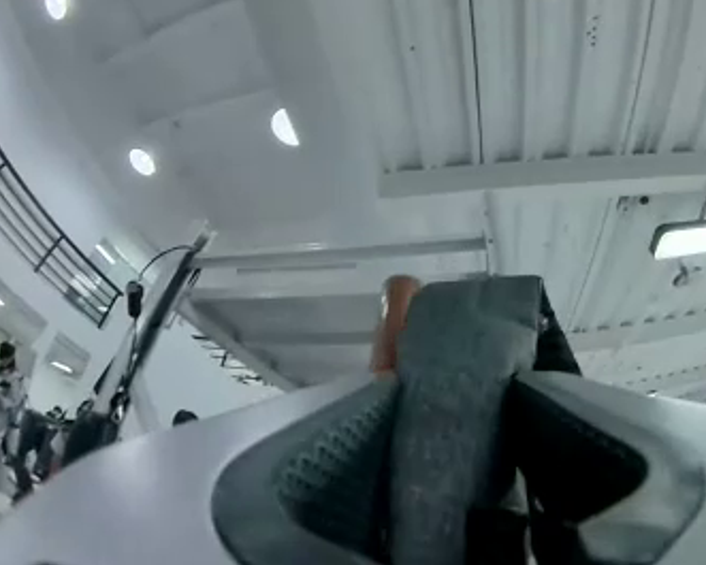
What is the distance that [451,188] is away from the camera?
4.308 ft

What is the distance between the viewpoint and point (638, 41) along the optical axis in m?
0.670

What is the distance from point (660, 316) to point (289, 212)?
3262 millimetres

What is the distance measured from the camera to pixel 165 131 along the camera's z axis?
159.9 centimetres

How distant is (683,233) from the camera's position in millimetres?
958

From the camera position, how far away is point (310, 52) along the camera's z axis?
0.932 meters

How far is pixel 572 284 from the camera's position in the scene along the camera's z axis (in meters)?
1.957

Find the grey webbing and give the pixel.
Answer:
(455, 386)

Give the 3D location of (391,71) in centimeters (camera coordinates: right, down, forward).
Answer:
(10.7, -81.1, 108.5)

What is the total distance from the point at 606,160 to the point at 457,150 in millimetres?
724

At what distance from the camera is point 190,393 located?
398.4 centimetres

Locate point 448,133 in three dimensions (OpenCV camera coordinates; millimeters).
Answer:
(393, -651, 1256)

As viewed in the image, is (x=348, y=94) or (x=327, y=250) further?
(x=348, y=94)

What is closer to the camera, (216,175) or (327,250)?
(327,250)

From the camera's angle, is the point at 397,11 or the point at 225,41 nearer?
the point at 397,11

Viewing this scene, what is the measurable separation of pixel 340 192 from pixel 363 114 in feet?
1.339

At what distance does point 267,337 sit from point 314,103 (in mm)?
848

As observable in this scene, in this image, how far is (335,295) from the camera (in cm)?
50.5
